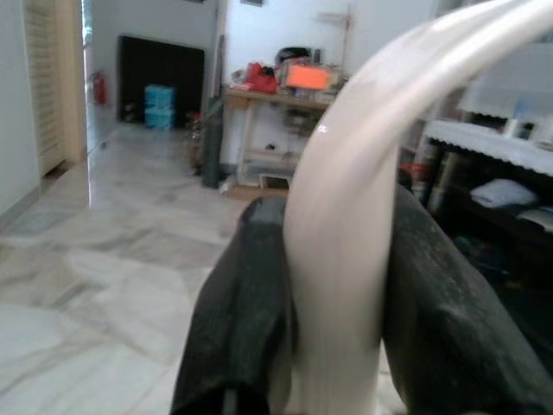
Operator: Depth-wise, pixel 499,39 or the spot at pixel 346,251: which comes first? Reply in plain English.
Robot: Of pixel 499,39 and the spot at pixel 346,251, the shallower in depth is the spot at pixel 346,251.
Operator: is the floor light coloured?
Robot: yes, the floor is a pale, marble-like surface.
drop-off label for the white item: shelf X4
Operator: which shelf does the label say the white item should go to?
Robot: shelf X4
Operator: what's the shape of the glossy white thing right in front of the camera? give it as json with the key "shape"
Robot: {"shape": "long and curved"}
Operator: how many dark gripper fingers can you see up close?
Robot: two fingers
